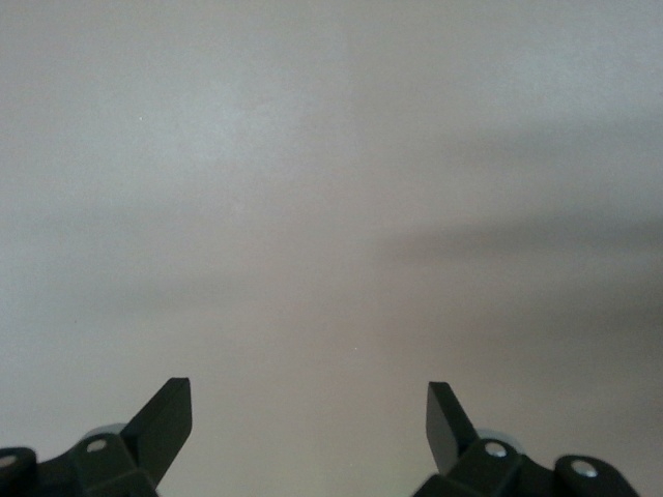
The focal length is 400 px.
What's the distance from my viewpoint to the spot at [251, 459]? [millimetres]
The camera sees the spot at [251, 459] at a depth of 534 mm.

does the spot at [115, 437] sit closer to the lens than the spot at [525, 212] does
Yes

Which lies at the greater depth: the spot at [496, 212] or the spot at [22, 474]?
Between the spot at [496, 212] and the spot at [22, 474], the more distant from the lens is the spot at [496, 212].

In this picture, how far from the camera is the spot at [205, 179]? [millimetres]
The spot at [205, 179] has a depth from the camera of 435 mm.

